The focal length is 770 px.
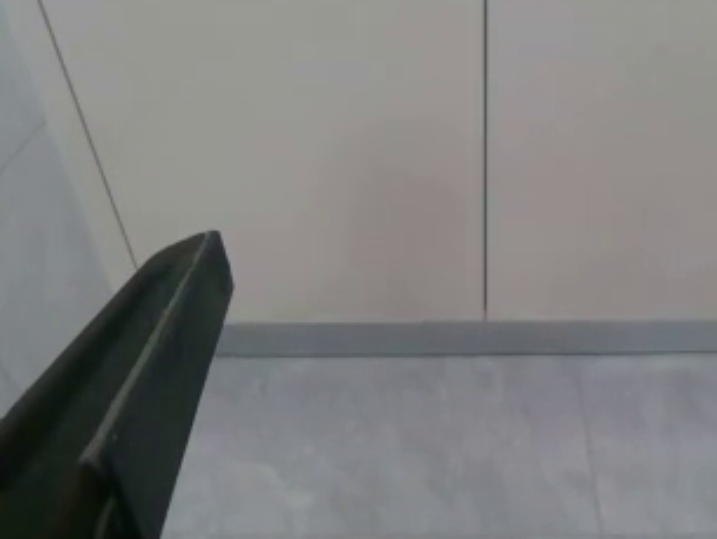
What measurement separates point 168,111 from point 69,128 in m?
0.105

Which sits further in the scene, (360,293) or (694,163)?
(360,293)

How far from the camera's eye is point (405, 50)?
2.381 feet

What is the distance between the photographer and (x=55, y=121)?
0.814 m

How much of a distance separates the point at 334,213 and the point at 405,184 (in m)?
0.086

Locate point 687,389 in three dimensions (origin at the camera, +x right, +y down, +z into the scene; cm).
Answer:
(42.8, 15.7, 95.3)

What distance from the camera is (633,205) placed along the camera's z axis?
80.6 centimetres

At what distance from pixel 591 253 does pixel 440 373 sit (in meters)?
0.283

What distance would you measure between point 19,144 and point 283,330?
39.6 cm

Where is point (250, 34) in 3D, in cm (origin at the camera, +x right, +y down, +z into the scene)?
(-9.7, -21.6, 73.4)

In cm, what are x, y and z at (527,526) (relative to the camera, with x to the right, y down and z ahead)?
(18.7, 28.5, 82.9)

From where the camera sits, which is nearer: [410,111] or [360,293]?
[410,111]

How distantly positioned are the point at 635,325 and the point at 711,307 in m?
0.112

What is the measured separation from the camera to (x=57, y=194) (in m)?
0.831

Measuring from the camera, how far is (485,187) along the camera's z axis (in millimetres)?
812

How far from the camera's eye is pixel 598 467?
2.885 feet

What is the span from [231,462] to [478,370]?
0.337 meters

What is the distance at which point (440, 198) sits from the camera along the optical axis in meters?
0.829

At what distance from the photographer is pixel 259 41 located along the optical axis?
0.736m

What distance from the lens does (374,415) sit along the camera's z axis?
0.988 metres
